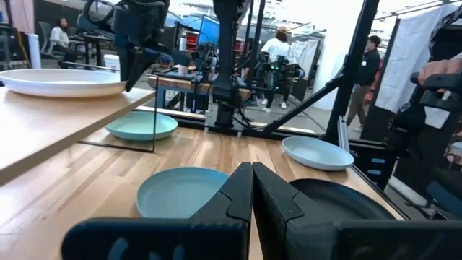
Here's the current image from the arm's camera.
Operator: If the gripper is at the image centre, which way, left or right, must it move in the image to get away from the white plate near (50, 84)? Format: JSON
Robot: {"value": "right"}
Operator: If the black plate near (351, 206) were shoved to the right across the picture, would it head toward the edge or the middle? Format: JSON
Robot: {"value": "the edge"}
